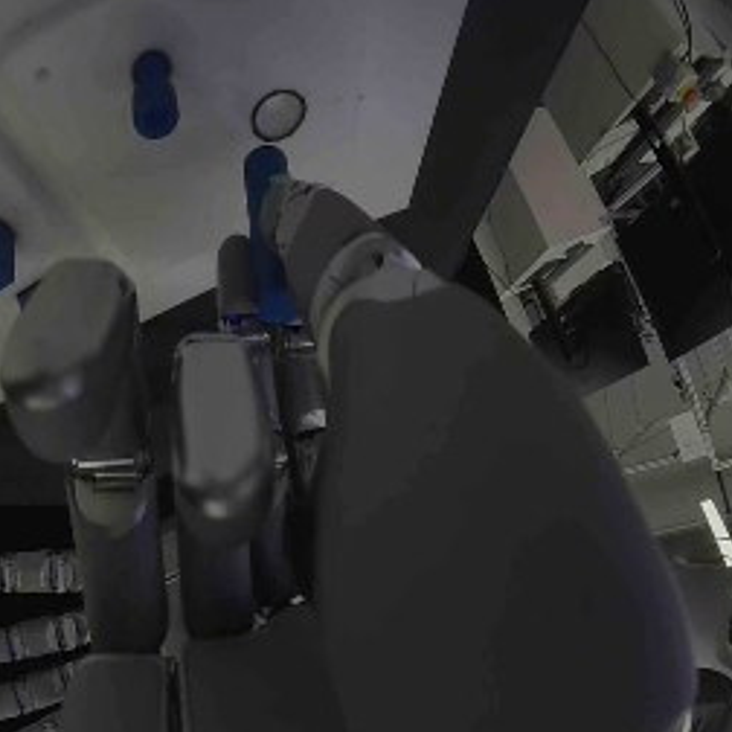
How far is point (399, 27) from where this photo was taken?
0.13 m

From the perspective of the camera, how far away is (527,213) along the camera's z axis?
1.24 meters

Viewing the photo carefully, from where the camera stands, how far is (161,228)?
15.5 centimetres

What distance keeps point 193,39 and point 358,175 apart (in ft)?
0.37

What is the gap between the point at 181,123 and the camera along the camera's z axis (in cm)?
11.7

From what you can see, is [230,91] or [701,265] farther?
[701,265]

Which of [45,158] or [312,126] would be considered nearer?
[45,158]

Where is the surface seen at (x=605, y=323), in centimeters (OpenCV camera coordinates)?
(91.9, -13.0, 132.4)

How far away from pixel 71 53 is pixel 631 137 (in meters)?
1.21

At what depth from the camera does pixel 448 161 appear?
0.23 metres

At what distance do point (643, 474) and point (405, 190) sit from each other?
3326 mm

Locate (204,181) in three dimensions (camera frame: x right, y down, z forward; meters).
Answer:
(-0.066, -0.060, 0.145)

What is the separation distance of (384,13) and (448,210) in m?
0.17

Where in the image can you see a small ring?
[280, 111]

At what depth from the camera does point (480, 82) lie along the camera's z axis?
17.5 cm

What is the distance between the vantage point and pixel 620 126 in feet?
2.56

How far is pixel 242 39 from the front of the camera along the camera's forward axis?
102 millimetres

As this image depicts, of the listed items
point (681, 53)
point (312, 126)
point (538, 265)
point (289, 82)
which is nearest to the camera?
point (289, 82)
